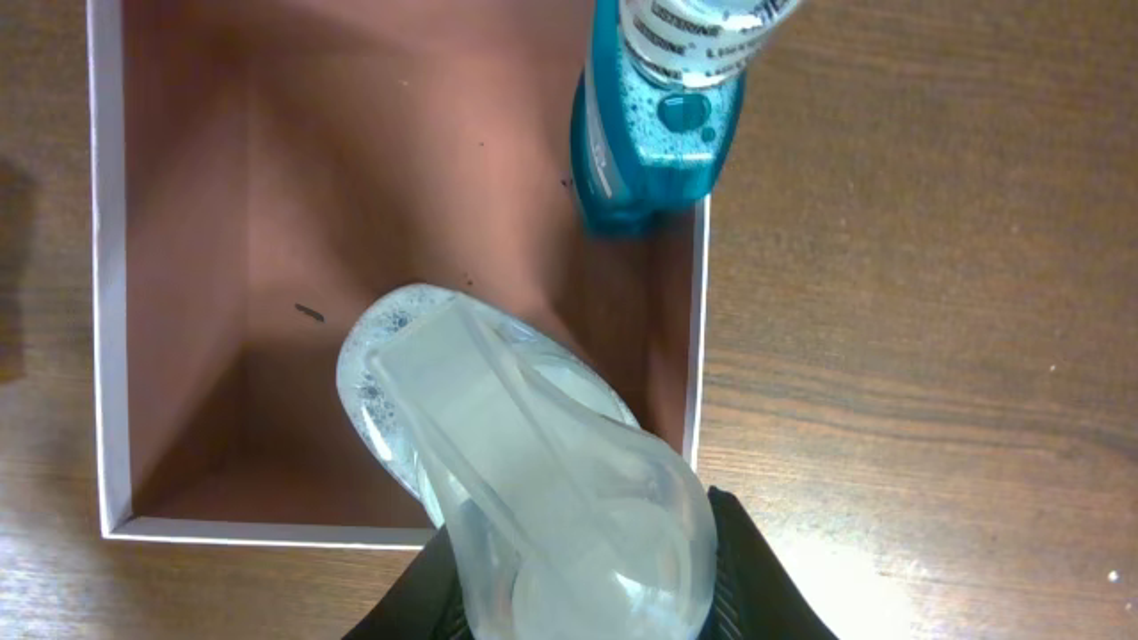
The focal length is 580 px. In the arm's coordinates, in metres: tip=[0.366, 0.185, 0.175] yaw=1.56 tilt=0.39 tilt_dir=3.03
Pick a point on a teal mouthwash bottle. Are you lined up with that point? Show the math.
Teal mouthwash bottle: pixel (649, 125)
Spot straight below the gripper: (562, 530)
Error right in the picture ~ 0.022 m
Error up in the picture ~ 0.079 m
Picture right, in the arm's axes = (cos(yaw), sin(yaw)) = (cos(1.56), sin(1.56)) = (0.011, 1.000)
Picture up, in the arm's axes = (-sin(yaw), cos(yaw)) = (-1.000, 0.011)
Move = error right * picture right + error up * picture up = 0.022 * (0.011, 1.000) + 0.079 * (-1.000, 0.011) = (-0.079, 0.023) m
New position = tip + move = (0.366, 0.185) + (-0.079, 0.023) = (0.287, 0.208) m
Length of the move = sqrt((-0.079)**2 + 0.023**2) = 0.082 m
Lined up (within 0.02 m)? 0.082 >= 0.02, so no
